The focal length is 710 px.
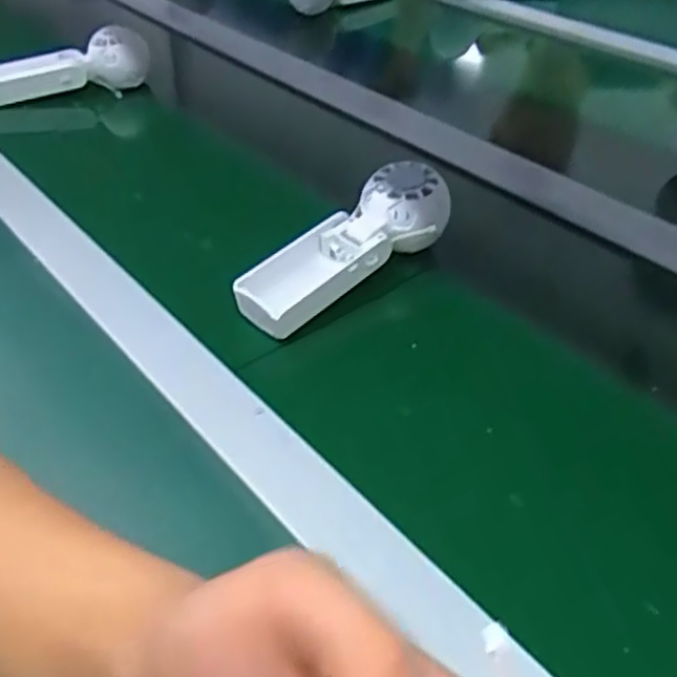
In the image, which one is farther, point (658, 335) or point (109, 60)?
point (109, 60)

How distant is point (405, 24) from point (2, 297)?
34.37 inches

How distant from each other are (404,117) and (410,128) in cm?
2.4

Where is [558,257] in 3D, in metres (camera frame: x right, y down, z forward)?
(0.170, -0.062, 0.543)

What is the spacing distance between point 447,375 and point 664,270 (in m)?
0.175

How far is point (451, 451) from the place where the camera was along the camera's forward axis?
1.737 feet

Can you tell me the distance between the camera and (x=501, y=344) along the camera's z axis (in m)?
0.543

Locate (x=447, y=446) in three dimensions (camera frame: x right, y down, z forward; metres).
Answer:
(0.082, 0.081, 0.531)

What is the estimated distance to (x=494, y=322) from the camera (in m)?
0.547

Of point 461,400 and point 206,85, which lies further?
point 206,85

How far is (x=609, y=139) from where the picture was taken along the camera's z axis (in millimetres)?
1273

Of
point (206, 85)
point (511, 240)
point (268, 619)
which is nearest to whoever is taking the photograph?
point (268, 619)

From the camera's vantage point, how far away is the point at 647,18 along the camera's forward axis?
1.085 meters

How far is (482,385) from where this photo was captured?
0.539 metres

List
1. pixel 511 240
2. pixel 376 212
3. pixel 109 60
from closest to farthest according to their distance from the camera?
pixel 376 212 → pixel 511 240 → pixel 109 60

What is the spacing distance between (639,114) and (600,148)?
98 millimetres

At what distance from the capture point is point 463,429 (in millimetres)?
531

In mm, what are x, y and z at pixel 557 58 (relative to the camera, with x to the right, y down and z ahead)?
(403, -515, 1291)

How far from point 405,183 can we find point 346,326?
114 mm

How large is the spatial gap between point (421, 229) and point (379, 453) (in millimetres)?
168

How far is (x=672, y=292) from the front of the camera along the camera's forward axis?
510mm

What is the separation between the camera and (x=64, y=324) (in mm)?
441

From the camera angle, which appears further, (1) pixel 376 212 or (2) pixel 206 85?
(2) pixel 206 85
